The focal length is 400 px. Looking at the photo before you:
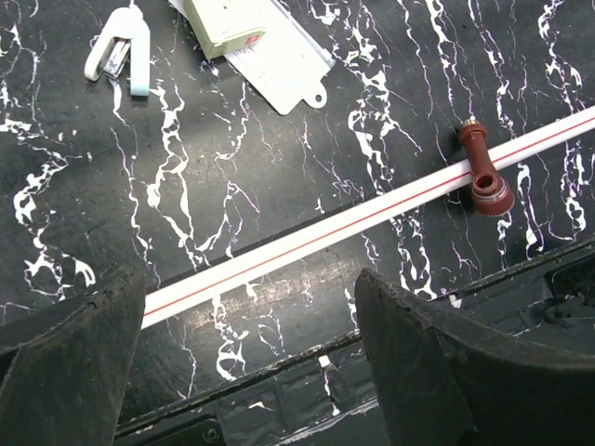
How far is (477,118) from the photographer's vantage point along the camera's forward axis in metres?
0.47

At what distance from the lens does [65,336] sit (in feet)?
0.27

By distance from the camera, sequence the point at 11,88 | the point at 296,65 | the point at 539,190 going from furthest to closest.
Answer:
1. the point at 539,190
2. the point at 296,65
3. the point at 11,88

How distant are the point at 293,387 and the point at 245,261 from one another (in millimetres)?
137

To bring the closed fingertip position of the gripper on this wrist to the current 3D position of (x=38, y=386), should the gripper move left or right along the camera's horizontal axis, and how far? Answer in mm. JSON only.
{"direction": "left", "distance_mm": 31}

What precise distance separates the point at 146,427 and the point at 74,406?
0.30 meters

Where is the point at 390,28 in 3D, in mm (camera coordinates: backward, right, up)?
(-439, 97, 207)

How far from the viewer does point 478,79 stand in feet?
1.56

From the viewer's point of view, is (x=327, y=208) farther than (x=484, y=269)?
No

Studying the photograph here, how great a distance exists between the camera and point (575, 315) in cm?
50.5

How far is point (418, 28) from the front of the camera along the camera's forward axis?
17.82 inches

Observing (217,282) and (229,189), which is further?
(229,189)

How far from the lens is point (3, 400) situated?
0.06m

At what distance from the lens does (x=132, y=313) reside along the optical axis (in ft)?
0.42

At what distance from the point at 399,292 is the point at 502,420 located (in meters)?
0.05

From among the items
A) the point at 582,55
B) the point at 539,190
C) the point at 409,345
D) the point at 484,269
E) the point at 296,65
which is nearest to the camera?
the point at 409,345

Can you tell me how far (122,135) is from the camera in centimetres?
33.9

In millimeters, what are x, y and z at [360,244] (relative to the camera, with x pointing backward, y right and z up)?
(-416, 62, -22)

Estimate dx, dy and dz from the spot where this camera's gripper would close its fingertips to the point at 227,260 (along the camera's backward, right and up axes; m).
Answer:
(-0.219, -0.047, -0.016)

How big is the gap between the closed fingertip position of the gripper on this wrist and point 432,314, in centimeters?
7.0

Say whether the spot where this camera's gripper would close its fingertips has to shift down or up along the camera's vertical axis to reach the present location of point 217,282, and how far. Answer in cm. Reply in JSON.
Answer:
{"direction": "down", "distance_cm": 3.1}

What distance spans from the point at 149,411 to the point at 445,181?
360 mm

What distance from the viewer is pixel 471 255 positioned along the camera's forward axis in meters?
0.46

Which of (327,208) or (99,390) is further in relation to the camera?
(327,208)

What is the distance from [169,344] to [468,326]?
307mm

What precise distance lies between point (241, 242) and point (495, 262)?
293 millimetres

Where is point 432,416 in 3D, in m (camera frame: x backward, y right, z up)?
(-0.087, 0.028, -0.041)
